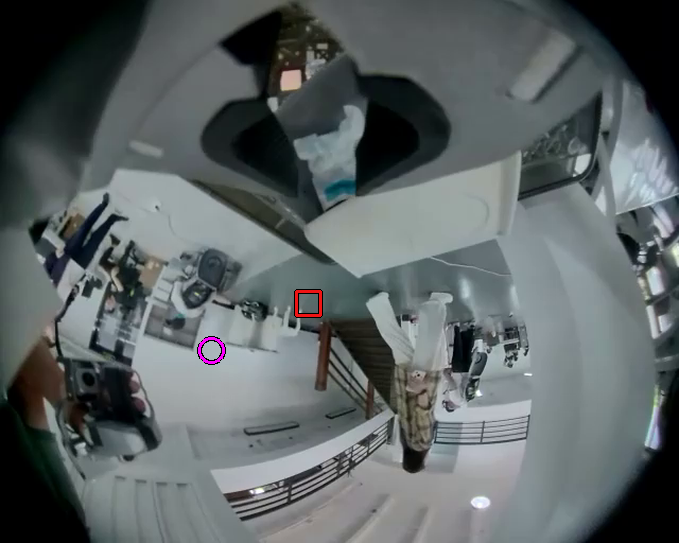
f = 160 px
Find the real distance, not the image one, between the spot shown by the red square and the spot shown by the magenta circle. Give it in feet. 7.4 feet
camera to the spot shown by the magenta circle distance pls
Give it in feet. 8.0 feet
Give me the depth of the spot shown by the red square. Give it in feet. 7.3 feet
